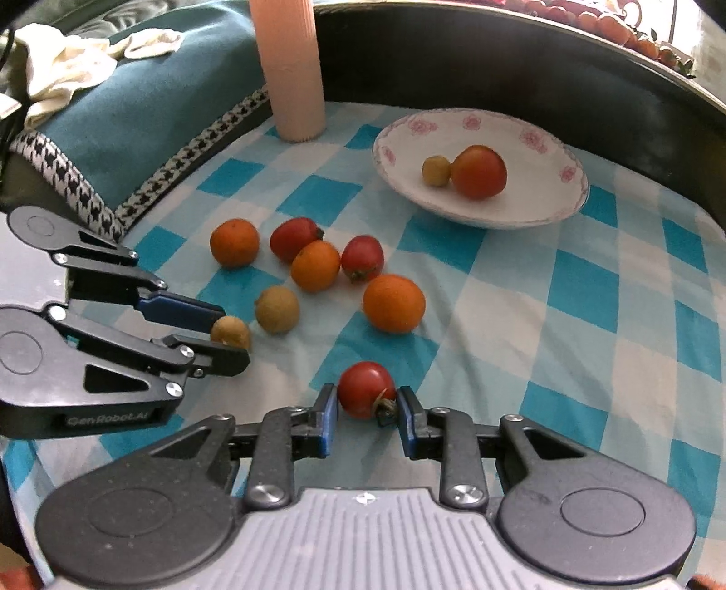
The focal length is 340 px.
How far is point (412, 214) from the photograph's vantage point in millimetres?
248

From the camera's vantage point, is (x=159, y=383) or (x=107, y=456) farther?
(x=107, y=456)

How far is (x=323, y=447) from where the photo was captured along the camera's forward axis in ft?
0.320

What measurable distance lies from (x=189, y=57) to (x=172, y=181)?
0.141 meters

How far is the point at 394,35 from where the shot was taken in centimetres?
27.2

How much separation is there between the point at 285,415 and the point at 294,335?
0.348 feet

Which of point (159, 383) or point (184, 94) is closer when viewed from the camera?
point (159, 383)

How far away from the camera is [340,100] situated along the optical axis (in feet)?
1.260

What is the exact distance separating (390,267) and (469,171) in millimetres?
94

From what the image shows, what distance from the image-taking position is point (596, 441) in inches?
5.63

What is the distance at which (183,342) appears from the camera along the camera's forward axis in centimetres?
13.8

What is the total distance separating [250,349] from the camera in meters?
0.196

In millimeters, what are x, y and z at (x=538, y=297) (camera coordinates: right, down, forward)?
(112, -11, 198)

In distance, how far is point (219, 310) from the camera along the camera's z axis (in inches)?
7.49

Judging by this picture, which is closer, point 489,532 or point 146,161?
point 489,532

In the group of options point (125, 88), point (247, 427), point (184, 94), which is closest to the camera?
point (247, 427)

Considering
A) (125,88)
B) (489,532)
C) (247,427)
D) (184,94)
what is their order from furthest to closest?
(184,94), (125,88), (247,427), (489,532)

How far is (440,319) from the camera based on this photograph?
197mm

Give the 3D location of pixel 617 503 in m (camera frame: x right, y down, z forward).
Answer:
(0.048, 0.035, 0.043)

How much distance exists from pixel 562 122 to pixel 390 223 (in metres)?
0.229

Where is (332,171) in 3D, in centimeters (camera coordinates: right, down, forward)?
(-3.0, -13.2, 29.1)

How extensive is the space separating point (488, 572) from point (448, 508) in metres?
0.017

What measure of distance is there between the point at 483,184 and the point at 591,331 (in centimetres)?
12.8
